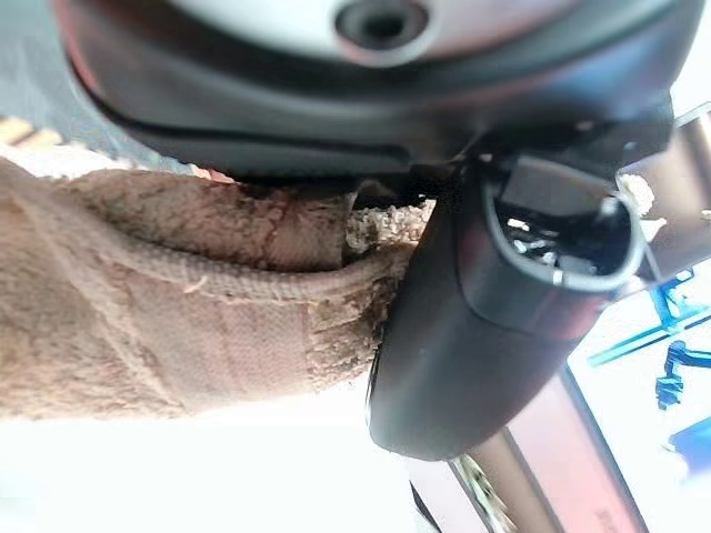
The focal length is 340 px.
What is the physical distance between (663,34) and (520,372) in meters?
0.06

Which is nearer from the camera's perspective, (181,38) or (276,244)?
(181,38)

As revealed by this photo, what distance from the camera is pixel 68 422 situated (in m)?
0.09

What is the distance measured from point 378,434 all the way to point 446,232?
0.192 ft

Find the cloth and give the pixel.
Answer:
(167,321)

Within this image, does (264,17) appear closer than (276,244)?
Yes

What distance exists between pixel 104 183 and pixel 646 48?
0.10m

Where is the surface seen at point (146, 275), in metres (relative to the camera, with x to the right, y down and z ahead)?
(-0.047, -0.001, 0.070)

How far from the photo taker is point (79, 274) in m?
0.07

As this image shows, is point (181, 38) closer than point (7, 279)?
Yes

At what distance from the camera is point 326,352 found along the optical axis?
3.10 inches

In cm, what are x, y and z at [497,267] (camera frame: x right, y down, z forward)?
(2.1, -0.3, 5.5)

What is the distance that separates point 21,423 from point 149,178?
0.07 meters

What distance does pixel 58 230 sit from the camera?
69 millimetres

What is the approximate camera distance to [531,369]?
6.8cm

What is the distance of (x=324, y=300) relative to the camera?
7.1 centimetres

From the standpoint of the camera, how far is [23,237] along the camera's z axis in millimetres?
72

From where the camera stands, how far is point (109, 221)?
2.81 inches
